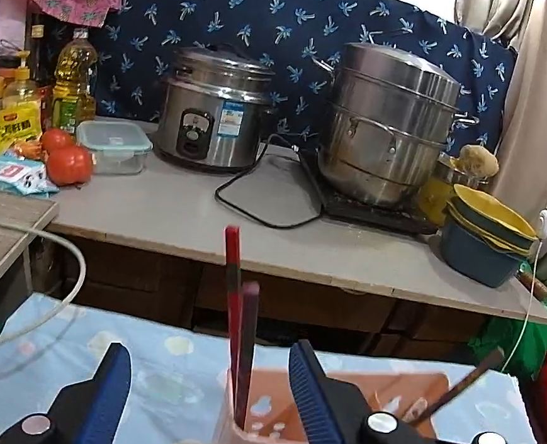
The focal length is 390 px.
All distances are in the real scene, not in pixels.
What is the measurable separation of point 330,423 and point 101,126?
0.848 metres

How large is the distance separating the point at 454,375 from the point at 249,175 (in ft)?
2.050

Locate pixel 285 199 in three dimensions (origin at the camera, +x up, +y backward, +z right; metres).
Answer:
(0.048, -0.838, 0.026)

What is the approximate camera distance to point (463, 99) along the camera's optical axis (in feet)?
3.363

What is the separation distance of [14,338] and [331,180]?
683 millimetres

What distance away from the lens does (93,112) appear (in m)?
0.841

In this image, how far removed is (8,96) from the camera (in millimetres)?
622

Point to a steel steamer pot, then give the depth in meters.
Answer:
(387, 136), 0.729 meters

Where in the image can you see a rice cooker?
(214, 117)

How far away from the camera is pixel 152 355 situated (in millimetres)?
407

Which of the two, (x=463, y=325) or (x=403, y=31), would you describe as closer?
(x=463, y=325)

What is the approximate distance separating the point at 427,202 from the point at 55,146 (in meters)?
0.883

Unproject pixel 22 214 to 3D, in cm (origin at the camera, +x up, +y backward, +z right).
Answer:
(1.6, -47.6, -35.9)

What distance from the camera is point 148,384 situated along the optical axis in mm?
370

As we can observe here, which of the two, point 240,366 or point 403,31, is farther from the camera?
point 403,31

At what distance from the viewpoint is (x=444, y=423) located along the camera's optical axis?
0.417 metres

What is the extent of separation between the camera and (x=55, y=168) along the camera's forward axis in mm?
610

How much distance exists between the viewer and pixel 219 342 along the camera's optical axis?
0.457 metres

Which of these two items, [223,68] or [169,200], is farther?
[223,68]
